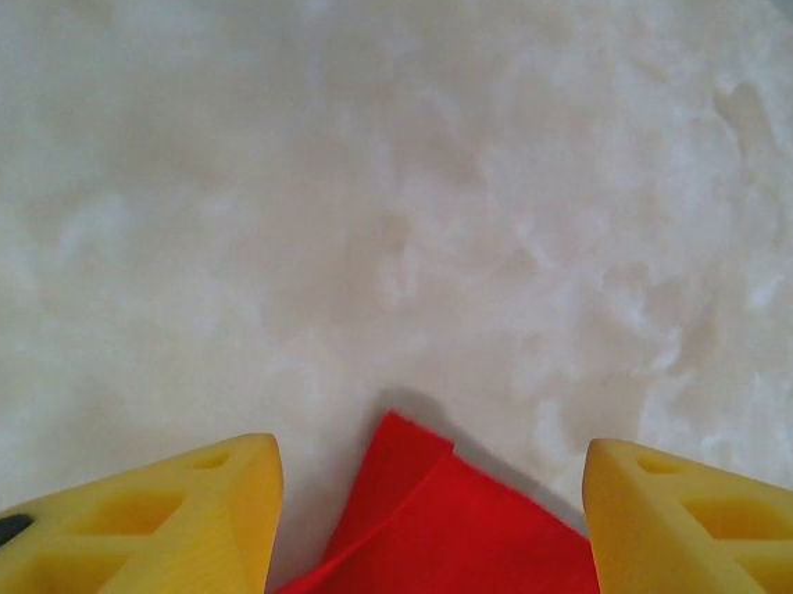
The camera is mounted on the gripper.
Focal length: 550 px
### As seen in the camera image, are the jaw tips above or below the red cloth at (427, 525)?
Above

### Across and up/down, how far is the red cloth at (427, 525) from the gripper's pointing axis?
2 millimeters to the left / 74 millimeters down

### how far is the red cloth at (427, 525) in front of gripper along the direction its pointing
47 millimeters

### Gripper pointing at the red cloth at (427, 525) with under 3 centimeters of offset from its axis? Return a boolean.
False

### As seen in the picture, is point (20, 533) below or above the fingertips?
Below

